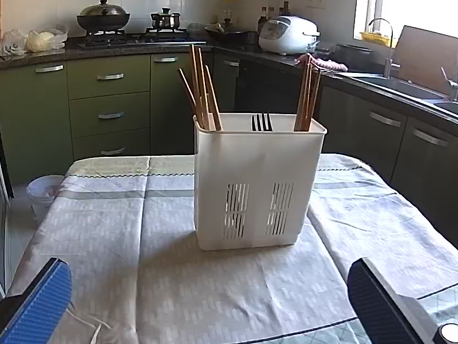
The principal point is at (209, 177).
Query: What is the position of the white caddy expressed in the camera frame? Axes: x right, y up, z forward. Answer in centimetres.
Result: 5.7, -1.6, 37.8
